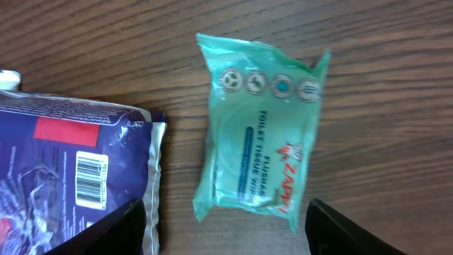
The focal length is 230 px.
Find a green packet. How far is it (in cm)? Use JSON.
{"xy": [266, 95], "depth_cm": 13.7}
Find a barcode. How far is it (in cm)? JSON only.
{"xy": [92, 162], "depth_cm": 12.6}
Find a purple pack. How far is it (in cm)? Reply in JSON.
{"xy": [81, 144], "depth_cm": 12.6}
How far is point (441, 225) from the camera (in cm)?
16.3
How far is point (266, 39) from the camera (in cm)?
15.8
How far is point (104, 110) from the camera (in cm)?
13.6
